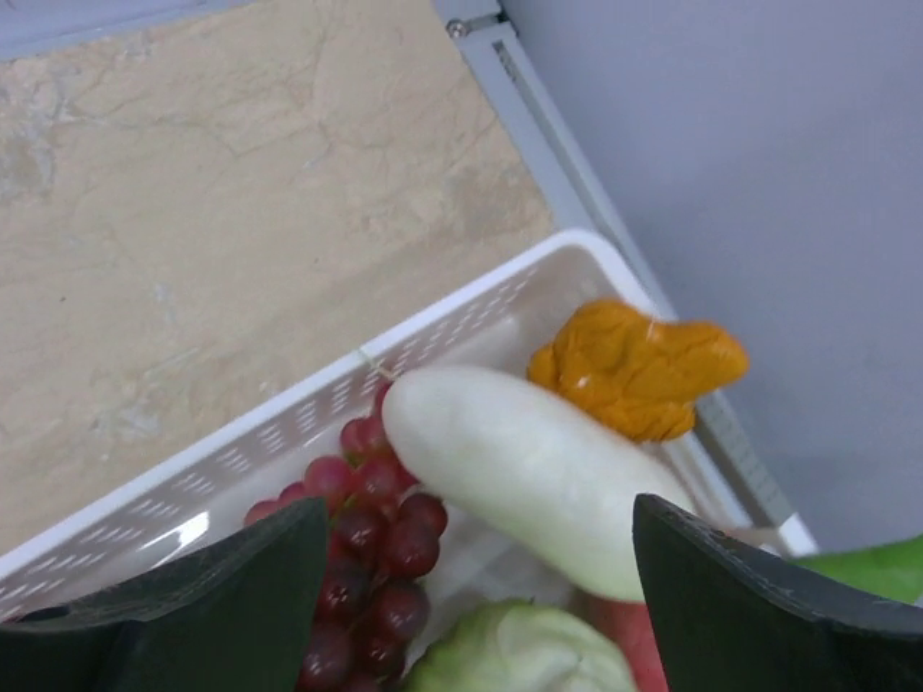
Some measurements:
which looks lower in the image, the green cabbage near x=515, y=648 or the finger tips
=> The green cabbage near x=515, y=648.
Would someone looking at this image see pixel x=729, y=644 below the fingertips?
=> Yes.
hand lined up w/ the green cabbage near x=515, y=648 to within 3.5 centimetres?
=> No.
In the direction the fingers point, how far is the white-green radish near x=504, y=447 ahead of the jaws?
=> 2.0 inches.
